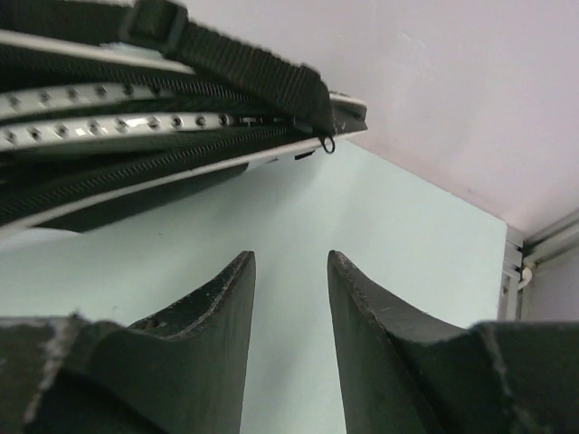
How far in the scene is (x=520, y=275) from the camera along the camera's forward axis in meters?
0.386

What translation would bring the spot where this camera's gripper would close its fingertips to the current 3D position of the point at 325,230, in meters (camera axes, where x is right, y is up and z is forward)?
(0.032, 0.006, 0.201)

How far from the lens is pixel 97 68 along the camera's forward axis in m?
0.122

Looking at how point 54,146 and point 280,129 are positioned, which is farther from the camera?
point 280,129

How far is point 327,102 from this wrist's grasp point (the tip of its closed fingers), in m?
0.078

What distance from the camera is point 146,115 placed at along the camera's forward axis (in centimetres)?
13.7

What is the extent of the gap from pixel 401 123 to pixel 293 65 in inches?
10.37

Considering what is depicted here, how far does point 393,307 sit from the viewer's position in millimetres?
87

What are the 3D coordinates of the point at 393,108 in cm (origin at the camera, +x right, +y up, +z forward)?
(10.7, 11.7, 37.4)

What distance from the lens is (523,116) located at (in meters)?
0.322

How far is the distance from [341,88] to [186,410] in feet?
1.218

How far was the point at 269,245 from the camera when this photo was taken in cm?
32.9

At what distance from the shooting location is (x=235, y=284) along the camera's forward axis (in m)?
0.104

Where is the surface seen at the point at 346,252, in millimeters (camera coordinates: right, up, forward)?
(51, -32, 343)

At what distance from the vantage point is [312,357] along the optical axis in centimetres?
28.6

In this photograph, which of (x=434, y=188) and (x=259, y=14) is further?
(x=434, y=188)

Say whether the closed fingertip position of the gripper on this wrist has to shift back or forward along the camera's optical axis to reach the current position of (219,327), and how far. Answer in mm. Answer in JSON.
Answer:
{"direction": "back", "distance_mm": 70}

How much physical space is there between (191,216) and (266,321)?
0.387 ft

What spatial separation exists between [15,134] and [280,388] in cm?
23.5

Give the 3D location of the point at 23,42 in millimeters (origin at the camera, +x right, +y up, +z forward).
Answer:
(-85, 56, 110)

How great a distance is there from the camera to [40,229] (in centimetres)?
11.9

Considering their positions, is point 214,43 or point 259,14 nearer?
point 214,43

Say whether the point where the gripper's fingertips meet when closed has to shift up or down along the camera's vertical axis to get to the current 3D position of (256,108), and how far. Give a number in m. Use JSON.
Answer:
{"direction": "up", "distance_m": 0.066}

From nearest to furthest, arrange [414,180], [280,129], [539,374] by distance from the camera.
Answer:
[539,374] < [280,129] < [414,180]

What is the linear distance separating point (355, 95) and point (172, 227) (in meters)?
0.235

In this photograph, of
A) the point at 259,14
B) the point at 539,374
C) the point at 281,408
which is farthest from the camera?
the point at 259,14

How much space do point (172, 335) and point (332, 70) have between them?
36.0 cm
